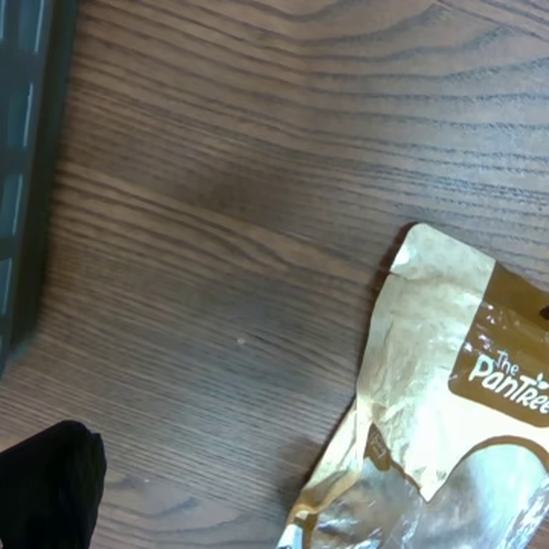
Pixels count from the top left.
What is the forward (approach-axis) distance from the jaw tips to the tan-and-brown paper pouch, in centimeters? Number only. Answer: 11.3
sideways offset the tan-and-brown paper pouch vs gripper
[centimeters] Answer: right by 7.8
